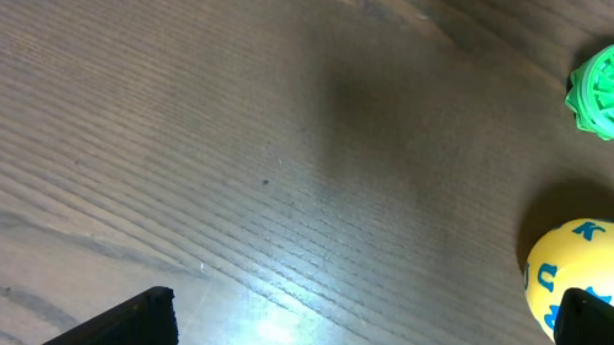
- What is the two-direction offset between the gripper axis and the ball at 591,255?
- Right: 10.5 centimetres; down: 4.2 centimetres.
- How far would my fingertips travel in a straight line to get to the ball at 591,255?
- About 13.4 centimetres.
